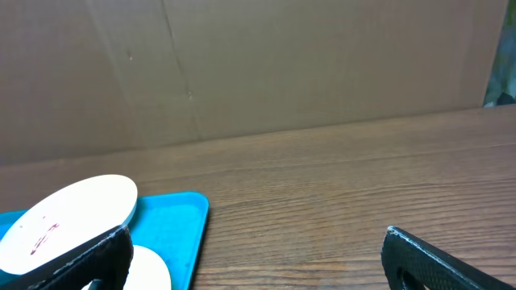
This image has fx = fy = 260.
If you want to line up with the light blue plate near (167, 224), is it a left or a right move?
left
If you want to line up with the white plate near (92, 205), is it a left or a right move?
left
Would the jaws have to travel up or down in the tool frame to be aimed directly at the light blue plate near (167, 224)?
down
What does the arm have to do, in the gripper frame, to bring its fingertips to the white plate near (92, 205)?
left by 277 millimeters / down by 205 millimeters / forward by 280 millimeters
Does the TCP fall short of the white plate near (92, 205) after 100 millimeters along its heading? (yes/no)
yes
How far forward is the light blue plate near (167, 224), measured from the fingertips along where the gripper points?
228 millimeters
